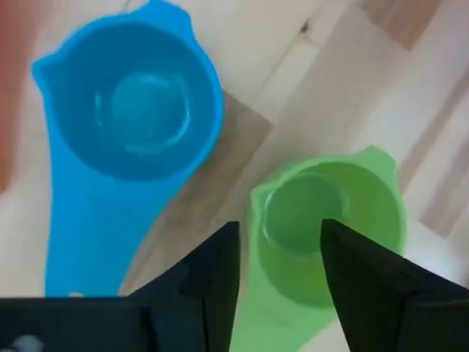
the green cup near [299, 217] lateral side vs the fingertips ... Right
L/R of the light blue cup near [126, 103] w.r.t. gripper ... Left
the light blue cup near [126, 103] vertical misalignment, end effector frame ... Up: 3.9 centimeters
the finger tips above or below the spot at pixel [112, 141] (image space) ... Below
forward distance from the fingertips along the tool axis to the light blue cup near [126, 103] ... 5.4 centimeters
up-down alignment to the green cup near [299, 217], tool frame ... Down: 2.2 centimeters
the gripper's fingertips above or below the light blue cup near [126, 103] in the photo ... Below
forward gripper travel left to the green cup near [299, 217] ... 5.6 centimeters
